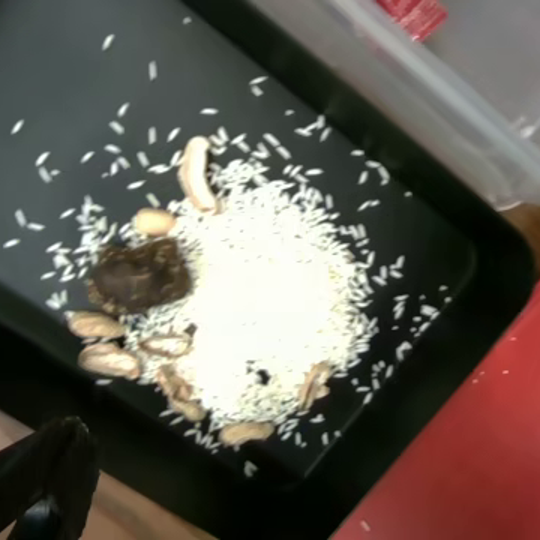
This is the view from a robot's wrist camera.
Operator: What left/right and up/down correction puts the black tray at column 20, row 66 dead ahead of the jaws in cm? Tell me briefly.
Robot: Approximately 13.0 centimetres left and 6.0 centimetres up.
